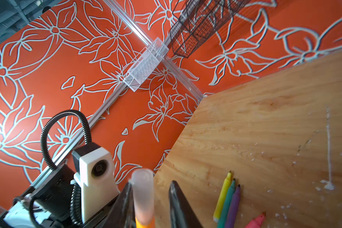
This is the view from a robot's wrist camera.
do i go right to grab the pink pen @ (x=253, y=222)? yes
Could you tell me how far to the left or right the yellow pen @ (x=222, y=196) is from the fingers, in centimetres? 17.9 cm to the right
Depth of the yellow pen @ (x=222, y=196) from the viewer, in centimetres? 32.6 cm
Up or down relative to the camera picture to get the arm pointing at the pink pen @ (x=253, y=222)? down
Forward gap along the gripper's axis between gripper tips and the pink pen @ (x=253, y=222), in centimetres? 7.1 cm
